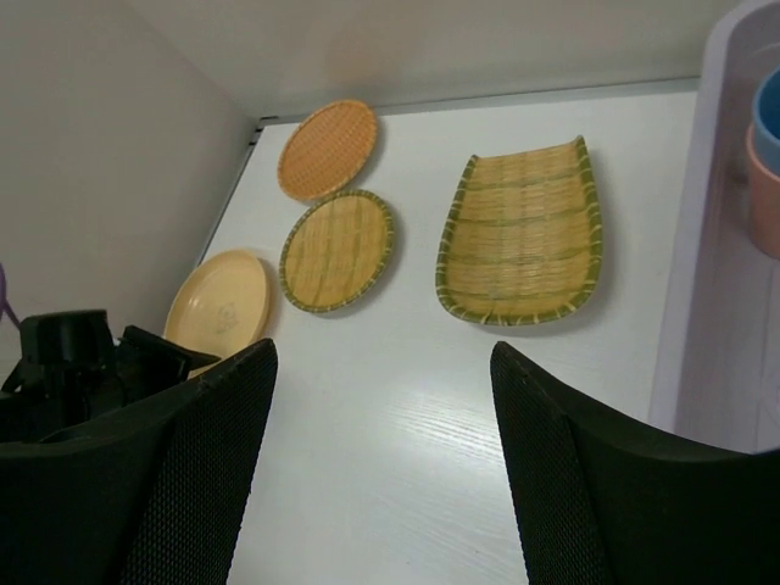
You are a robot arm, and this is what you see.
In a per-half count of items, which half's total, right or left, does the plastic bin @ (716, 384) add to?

Right.

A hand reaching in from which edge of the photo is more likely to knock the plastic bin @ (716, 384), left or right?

Right.

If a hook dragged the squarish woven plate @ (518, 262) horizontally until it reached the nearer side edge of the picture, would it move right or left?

Right.

